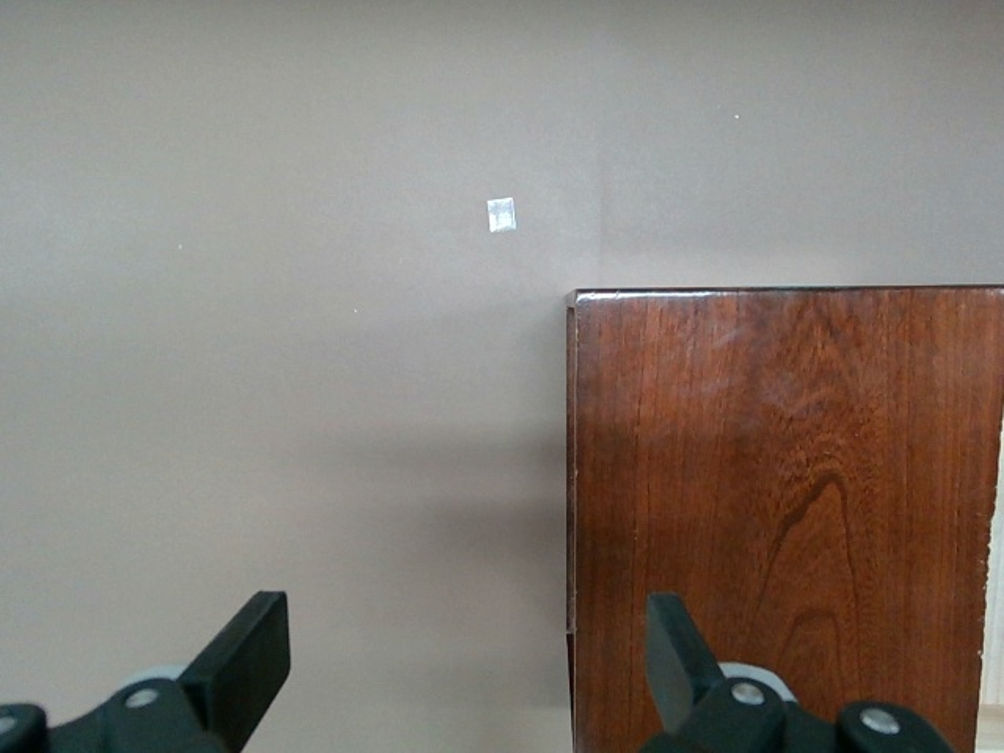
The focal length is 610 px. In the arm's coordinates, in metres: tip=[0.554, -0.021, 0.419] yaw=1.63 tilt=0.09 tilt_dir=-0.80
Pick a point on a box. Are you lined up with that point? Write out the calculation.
Box: pixel (783, 504)
Where the gripper would land: (527, 382)
Offset right in the picture ≈ 0.166 m
Offset up in the picture ≈ -0.046 m
Picture right, in the arm's axes = (cos(yaw), sin(yaw)) = (cos(1.63), sin(1.63)) = (-0.059, 0.998)
Picture up, in the arm's axes = (-sin(yaw), cos(yaw)) = (-0.998, -0.059)
Move = offset right × picture right + offset up × picture up = 0.166 × (-0.059, 0.998) + (-0.046) × (-0.998, -0.059) = (0.036, 0.168) m
Target = tip + move = (0.554, -0.021) + (0.036, 0.168) = (0.590, 0.147) m
Length of the move = √(0.036² + 0.168²) = 0.172 m
Lined up (within 0.02 m)? 0.172 ≥ 0.02, so no
